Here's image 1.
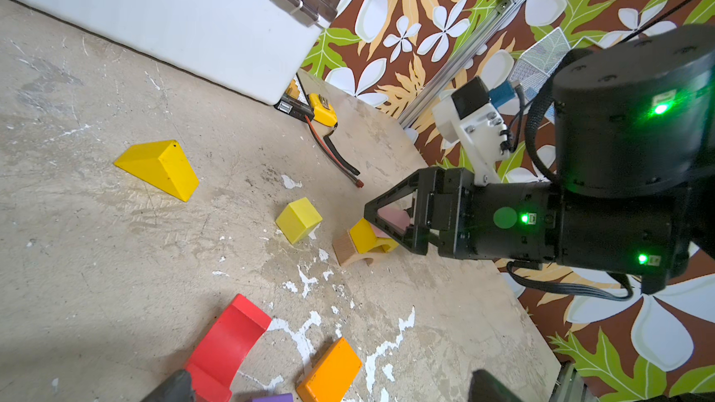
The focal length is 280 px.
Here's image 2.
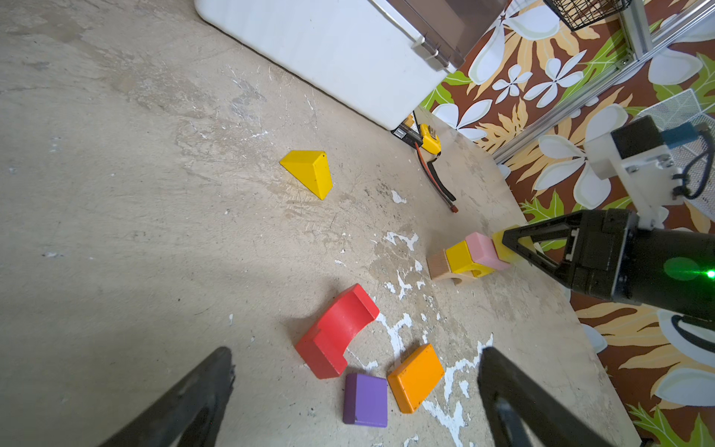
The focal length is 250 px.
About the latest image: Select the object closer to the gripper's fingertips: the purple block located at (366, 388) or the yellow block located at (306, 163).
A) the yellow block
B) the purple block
B
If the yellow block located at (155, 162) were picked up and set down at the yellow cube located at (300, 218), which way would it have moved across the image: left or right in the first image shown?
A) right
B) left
A
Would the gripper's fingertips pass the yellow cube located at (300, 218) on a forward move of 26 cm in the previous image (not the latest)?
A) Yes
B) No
A
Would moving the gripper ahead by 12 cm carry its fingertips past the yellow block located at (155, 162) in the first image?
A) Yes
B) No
B
